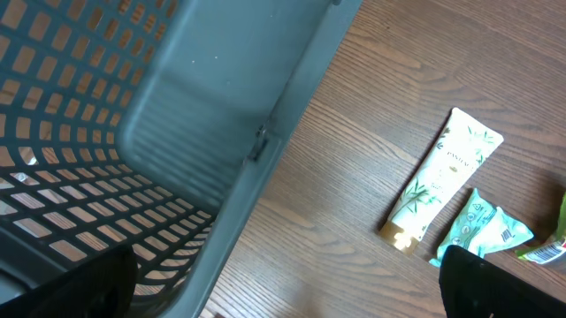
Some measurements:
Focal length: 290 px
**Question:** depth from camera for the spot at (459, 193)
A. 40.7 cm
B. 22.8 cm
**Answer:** A

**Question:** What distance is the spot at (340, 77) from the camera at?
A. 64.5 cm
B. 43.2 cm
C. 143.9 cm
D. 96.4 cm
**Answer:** B

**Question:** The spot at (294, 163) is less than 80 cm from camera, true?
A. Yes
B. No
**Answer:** A

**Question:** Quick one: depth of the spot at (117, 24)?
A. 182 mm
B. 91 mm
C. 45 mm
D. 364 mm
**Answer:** D

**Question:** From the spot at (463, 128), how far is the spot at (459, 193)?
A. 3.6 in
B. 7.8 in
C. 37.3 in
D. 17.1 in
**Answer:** A

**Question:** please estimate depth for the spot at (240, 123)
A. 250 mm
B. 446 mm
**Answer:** B

